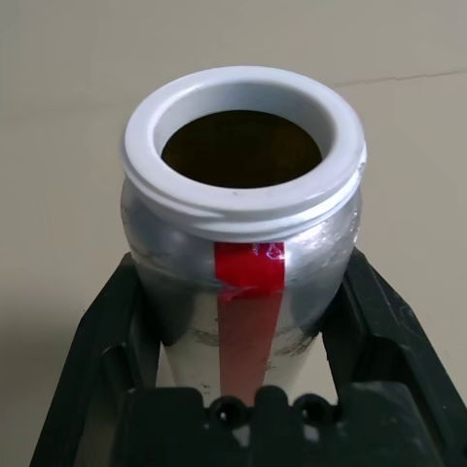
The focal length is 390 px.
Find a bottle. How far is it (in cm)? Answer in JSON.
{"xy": [240, 244], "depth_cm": 6.8}
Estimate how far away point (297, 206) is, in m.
0.063
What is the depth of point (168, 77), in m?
0.336
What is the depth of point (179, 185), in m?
0.066
